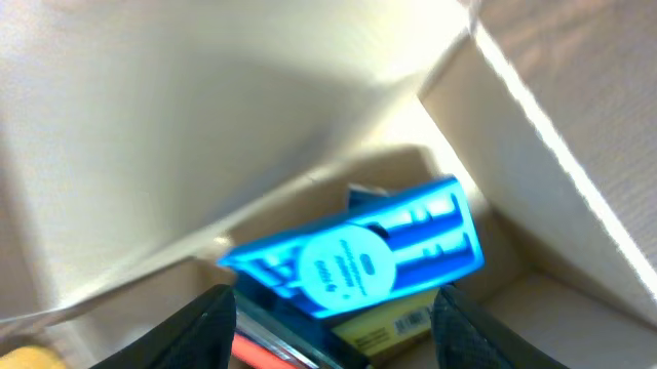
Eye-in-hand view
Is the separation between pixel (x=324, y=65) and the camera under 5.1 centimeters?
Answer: nope
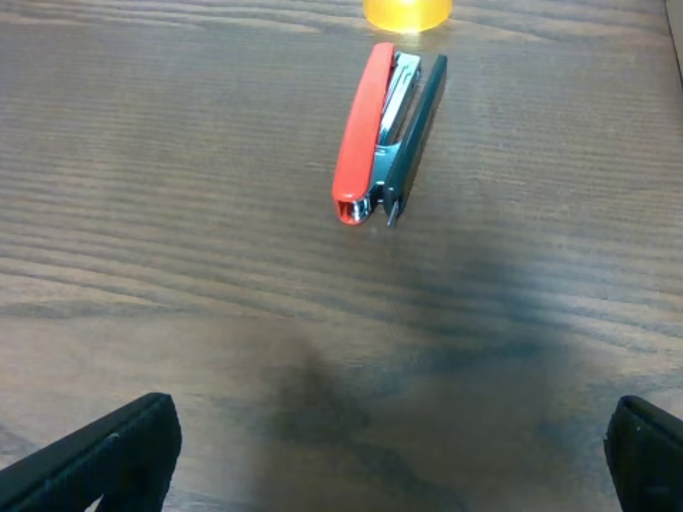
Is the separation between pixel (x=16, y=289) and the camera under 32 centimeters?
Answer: yep
